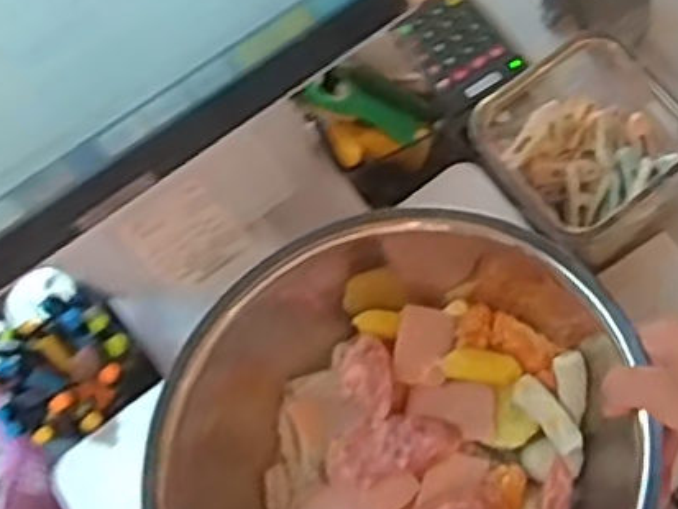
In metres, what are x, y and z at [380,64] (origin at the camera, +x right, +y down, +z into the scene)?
(0.035, -0.158, 0.790)

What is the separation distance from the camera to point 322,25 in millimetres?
517

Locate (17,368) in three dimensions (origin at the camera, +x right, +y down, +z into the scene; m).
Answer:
(-0.206, 0.073, 0.757)

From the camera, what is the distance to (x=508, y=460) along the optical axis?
59.6cm

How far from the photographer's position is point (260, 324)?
667 millimetres

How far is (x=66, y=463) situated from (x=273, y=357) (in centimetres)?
15.6

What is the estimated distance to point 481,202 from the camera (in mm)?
703

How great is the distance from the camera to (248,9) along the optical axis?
0.498m

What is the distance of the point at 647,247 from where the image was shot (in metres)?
0.837

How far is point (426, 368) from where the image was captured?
60.8 cm

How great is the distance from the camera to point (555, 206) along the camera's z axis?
2.763ft

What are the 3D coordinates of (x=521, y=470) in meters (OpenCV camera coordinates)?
(0.114, 0.133, 0.587)

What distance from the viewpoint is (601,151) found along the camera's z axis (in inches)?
32.13

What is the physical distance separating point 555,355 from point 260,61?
0.262 m
